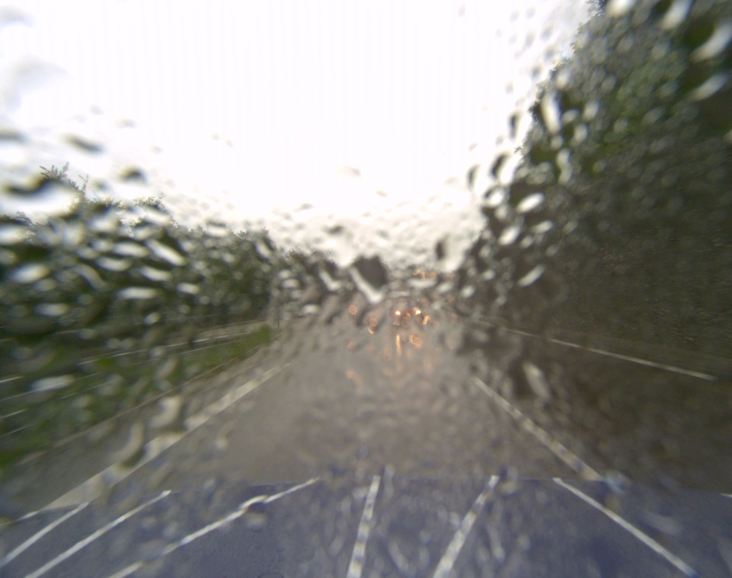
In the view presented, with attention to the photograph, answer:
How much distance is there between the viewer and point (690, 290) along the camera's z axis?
827 cm

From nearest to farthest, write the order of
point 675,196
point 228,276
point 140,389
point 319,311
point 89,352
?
point 140,389 → point 675,196 → point 89,352 → point 228,276 → point 319,311

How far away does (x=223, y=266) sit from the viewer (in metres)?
36.9

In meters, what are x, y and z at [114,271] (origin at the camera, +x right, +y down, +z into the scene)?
(-15.25, -1.02, 21.89)

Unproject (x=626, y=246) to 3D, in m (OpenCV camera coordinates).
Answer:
(8.52, -1.38, 11.21)

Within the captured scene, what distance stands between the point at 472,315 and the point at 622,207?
54.0 feet

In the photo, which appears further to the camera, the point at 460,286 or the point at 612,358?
the point at 460,286

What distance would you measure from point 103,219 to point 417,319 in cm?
2085

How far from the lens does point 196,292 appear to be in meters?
29.8

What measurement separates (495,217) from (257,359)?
36.8 meters

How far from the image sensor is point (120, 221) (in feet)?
79.3

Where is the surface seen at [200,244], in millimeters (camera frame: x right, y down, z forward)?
(-20737, -5508, 45191)

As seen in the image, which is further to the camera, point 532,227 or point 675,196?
point 532,227

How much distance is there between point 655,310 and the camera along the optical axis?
30.0ft

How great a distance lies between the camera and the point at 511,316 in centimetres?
2004

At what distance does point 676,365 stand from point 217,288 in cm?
2947

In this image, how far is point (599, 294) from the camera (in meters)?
12.0

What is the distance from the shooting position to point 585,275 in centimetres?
1322

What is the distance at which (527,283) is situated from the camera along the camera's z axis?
62.1ft

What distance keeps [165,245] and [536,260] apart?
3434cm

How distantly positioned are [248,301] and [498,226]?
25.4 meters

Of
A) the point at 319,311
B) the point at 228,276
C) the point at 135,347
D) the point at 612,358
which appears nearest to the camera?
the point at 612,358

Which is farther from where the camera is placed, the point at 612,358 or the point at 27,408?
the point at 612,358
